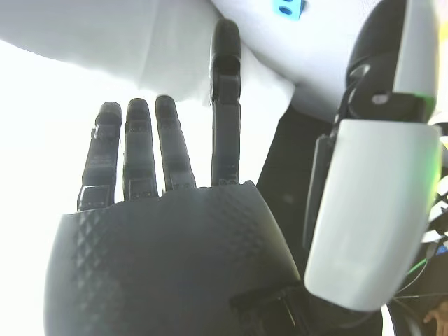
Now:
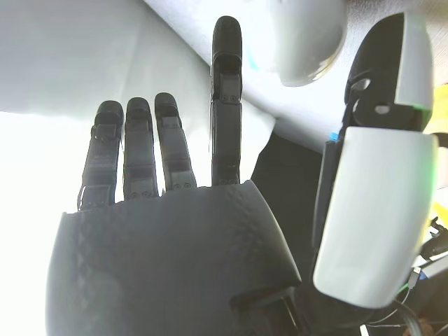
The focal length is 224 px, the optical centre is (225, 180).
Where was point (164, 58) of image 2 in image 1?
[188, 17]
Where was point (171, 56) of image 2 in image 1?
[195, 15]
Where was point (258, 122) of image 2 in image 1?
[277, 89]
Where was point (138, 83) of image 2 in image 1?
[165, 43]
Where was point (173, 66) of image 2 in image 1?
[197, 26]
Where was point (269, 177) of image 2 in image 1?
[287, 153]
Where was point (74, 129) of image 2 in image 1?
[108, 88]
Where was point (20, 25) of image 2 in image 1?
out of view
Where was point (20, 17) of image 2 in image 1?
out of view
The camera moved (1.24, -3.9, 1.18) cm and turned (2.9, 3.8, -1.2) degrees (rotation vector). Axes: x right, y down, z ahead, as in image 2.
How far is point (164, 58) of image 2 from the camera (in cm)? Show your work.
Same point in image 1: (188, 17)
Lens distortion: too large to triangulate
Depth ≈ 23.8 cm
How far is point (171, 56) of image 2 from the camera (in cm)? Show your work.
Same point in image 1: (195, 15)
Lens distortion: too large to triangulate
Depth ≈ 24.2 cm
